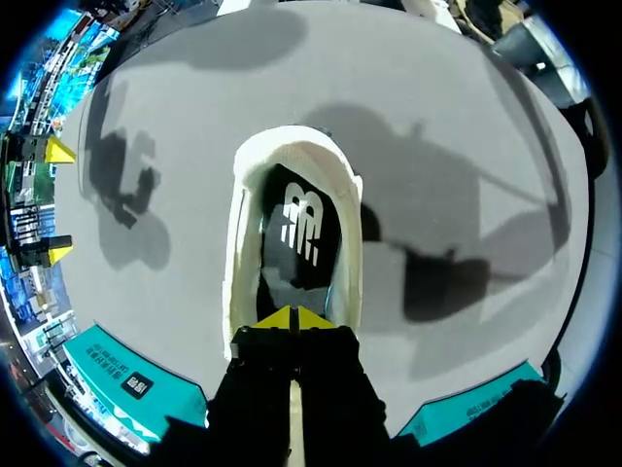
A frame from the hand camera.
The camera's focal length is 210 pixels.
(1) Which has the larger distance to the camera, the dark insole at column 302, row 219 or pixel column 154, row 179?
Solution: Pixel column 154, row 179.
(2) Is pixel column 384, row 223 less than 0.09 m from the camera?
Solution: No.
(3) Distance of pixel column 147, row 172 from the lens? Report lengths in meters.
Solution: 0.202 m.
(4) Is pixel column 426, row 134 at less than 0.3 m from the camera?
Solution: Yes.
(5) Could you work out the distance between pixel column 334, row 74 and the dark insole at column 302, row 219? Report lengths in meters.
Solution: 0.158 m.
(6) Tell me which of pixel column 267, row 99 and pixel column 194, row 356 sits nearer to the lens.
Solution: Pixel column 267, row 99.
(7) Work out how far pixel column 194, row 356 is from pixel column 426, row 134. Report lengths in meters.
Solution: 0.415 m.
